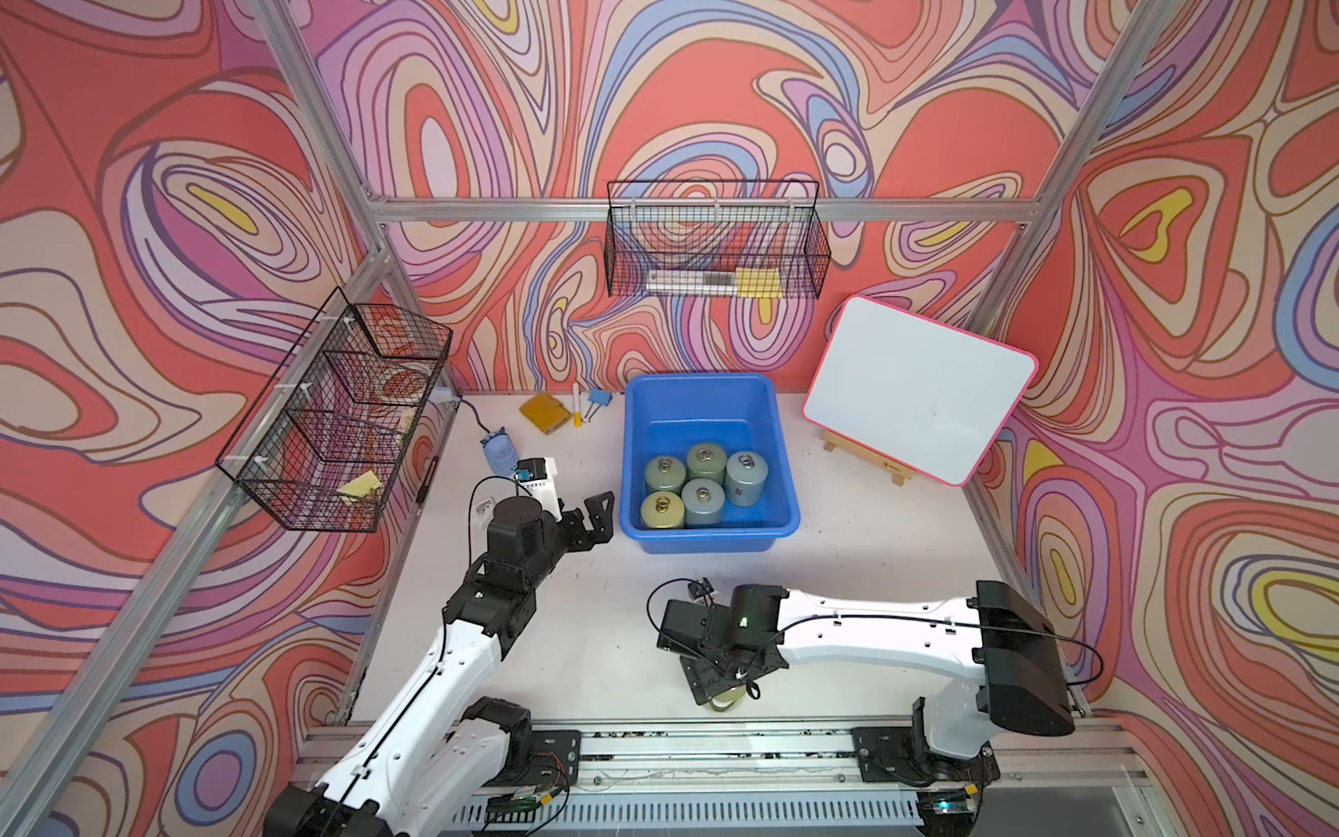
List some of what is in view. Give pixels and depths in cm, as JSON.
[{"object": "blue-grey tea canister", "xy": [703, 499], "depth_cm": 92.7}, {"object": "blue plastic basket", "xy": [664, 415], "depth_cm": 114.8}, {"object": "small blue clip", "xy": [598, 397], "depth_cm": 121.4}, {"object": "pink framed whiteboard", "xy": [932, 410], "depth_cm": 97.4}, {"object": "yellow sticky note pad", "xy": [547, 414], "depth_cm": 117.5}, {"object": "wooden whiteboard stand", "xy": [832, 441], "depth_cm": 108.0}]
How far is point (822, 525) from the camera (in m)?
1.002
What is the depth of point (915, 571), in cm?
93.0
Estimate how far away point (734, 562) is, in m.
0.943
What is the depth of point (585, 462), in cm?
109.4
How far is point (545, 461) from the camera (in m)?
0.708
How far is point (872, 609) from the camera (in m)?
0.471
